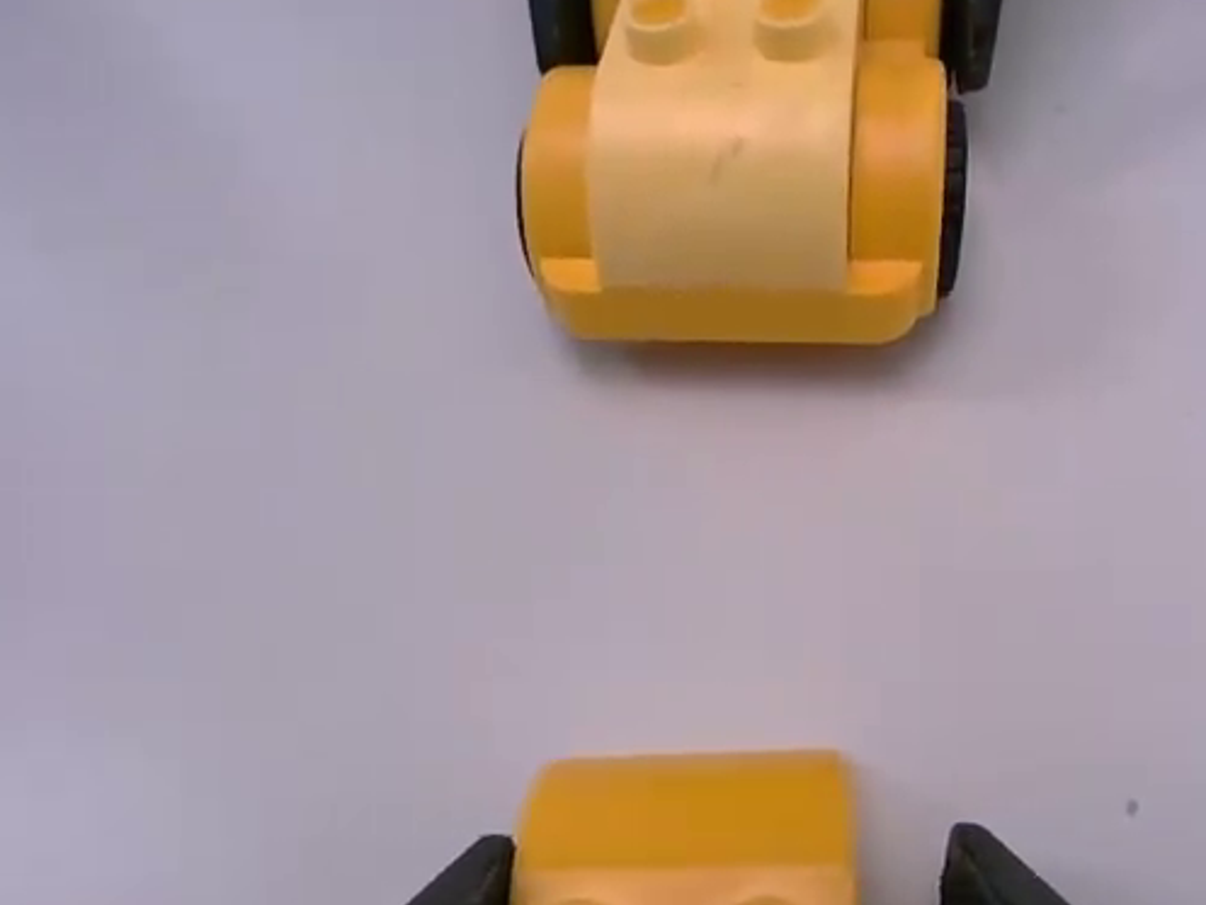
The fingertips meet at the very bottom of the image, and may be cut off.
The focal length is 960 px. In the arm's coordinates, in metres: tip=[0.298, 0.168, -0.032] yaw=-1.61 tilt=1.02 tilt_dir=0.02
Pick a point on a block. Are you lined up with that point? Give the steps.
Block: pixel (683, 814)
Where the gripper would land if it went straight down: (735, 886)
Gap right in the image ~ -0.004 m
Gap up in the image ~ 0.005 m
Image right, in the arm's axes = (cos(yaw), sin(yaw)) = (cos(-1.61), sin(-1.61)) = (-0.039, -0.999)
Image up, in the arm's axes = (-sin(yaw), cos(yaw)) = (0.999, -0.039)
Move = gap right * image right + gap up * image up = -0.004 * (-0.039, -0.999) + 0.005 * (0.999, -0.039) = (0.005, 0.004) m
Goal = tip + move = (0.298, 0.168) + (0.005, 0.004) = (0.303, 0.172) m
Length of the move = sqrt(0.005**2 + 0.004**2) = 0.006 m
Lined up (within 0.02 m)? 0.006 < 0.02, so yes
